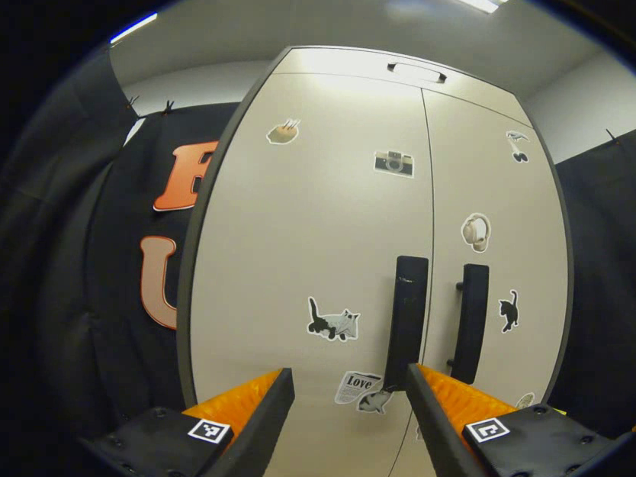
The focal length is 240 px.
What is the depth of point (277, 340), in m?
0.23
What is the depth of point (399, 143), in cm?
28.0
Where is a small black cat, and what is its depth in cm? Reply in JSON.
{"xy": [508, 311], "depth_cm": 25.4}
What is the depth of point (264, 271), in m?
0.24
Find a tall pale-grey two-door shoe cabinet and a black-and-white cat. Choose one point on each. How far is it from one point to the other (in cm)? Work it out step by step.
Tall pale-grey two-door shoe cabinet: at (351, 247), depth ≈ 25.3 cm
Black-and-white cat: at (333, 321), depth ≈ 23.9 cm
Offset across the image ≈ 8.7 cm
Depth offset = 25.3 - 23.9 = 1.4 cm
Distance = sqrt(offset across the image^2 + depth offset^2) = sqrt(8.7^2 + 1.4^2) = 8.8 cm
